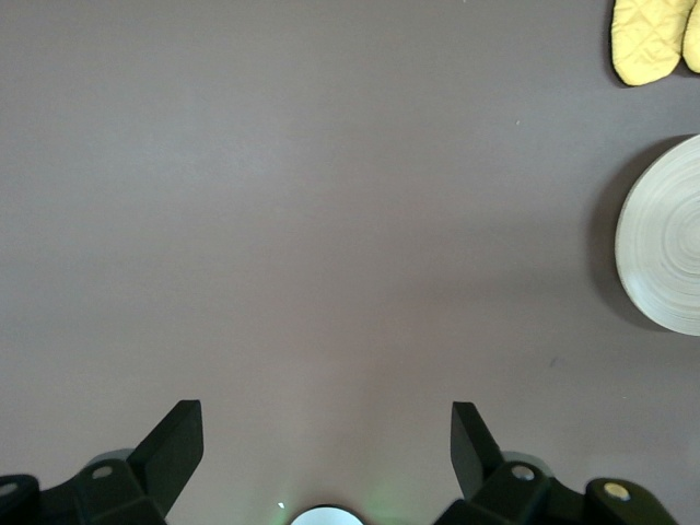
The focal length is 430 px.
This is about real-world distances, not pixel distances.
How far is the point at <340, 429> to the point at <410, 478>?

About 15.2 cm apart.

What is the distance between the camera and the point at <567, 396>?

69.2 cm from the camera.

Could you estimate how far the point at <276, 338> is from the camera?

Close to 67.0 cm.

The point at <505, 195> — depth?

It's 62.8 cm away.

